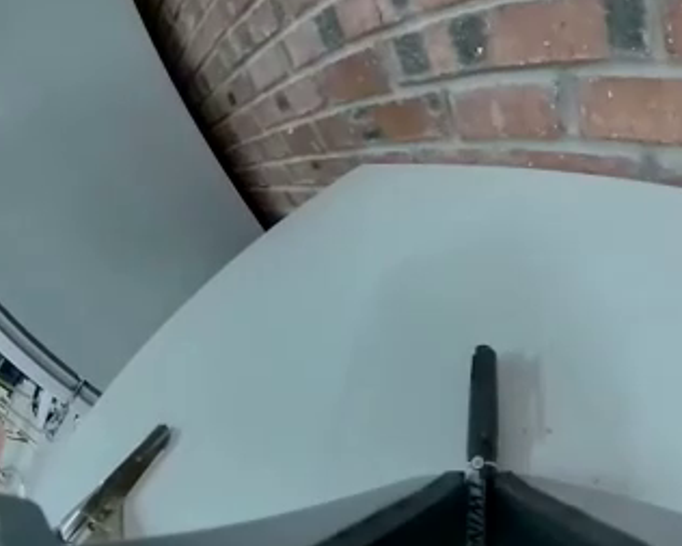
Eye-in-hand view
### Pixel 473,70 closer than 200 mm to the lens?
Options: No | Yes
No

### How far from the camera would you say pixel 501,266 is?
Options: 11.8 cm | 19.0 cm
19.0 cm

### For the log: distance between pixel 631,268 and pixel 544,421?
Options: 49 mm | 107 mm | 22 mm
107 mm

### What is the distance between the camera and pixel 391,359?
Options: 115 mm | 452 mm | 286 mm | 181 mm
181 mm

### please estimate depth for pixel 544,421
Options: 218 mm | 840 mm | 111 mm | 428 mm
111 mm

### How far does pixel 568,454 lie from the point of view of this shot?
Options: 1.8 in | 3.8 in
3.8 in

